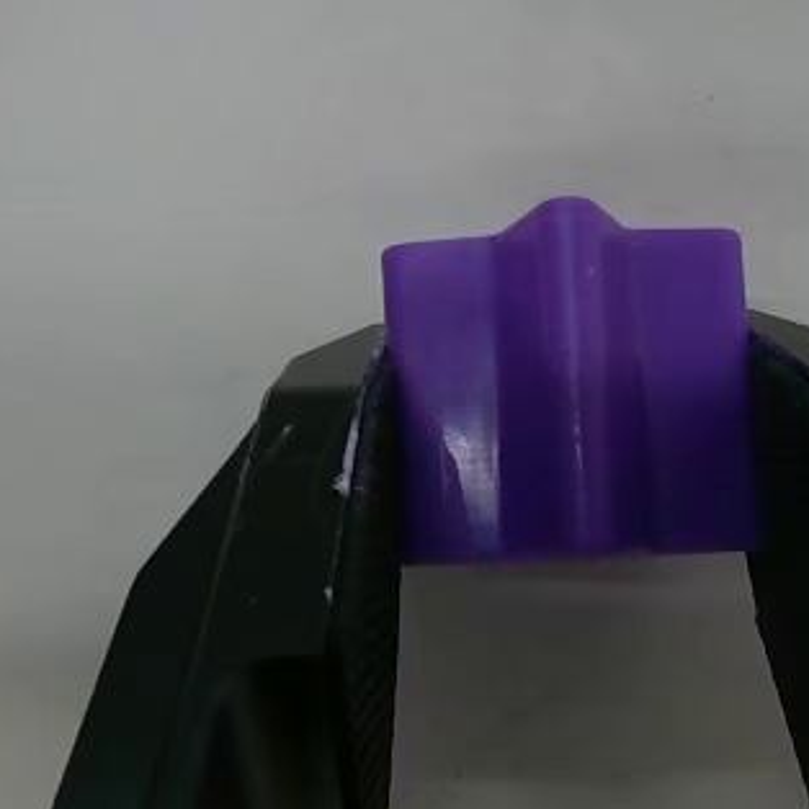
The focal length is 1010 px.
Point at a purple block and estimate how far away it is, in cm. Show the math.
Position in the image: (565, 346)
Opposite edges: (560, 199), (577, 554)
Size in pixels = sqrt((577 - 560)^2 + (554 - 199)^2) = 355 px
Actual size ≈ 2.9 cm
Distance = focal length * actual size / size in pixels = 1010 * 2.9 / 355 = 8.3 cm
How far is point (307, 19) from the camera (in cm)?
12.1
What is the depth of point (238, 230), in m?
0.11
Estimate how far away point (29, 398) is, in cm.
10.8
